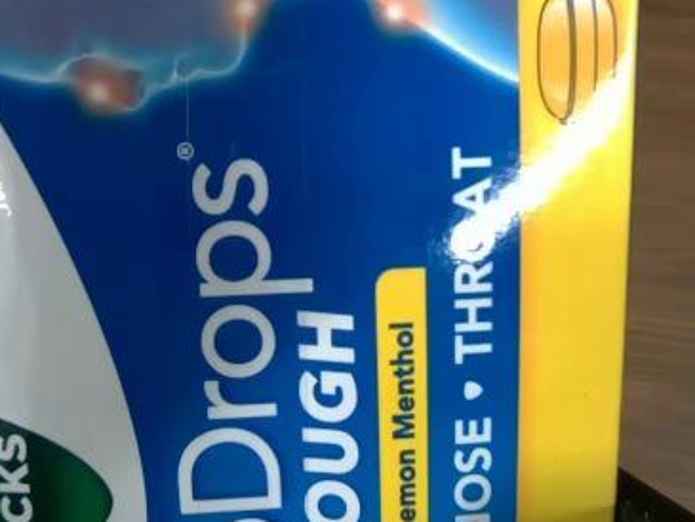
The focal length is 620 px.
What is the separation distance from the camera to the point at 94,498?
64 mm

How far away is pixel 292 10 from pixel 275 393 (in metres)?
0.04

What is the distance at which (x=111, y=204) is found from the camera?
60 mm

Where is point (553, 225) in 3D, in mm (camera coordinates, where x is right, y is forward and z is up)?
(21, 64, 4)

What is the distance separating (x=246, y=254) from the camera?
62mm

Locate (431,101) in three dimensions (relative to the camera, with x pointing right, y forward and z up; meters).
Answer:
(0.008, 0.061, 0.016)

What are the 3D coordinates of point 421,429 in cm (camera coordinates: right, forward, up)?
(0.8, 6.7, -1.8)

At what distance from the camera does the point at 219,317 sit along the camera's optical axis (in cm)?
6.3

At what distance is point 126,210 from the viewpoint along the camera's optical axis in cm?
6.0

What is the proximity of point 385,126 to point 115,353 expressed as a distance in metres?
0.04

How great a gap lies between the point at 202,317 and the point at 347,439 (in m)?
0.02

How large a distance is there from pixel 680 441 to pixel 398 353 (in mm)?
217

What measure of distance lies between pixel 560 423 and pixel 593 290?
15 millimetres

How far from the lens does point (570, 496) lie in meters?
0.07

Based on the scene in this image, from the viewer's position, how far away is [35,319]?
6.2 centimetres

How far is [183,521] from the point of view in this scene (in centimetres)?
6.6

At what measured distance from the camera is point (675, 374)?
0.783 ft
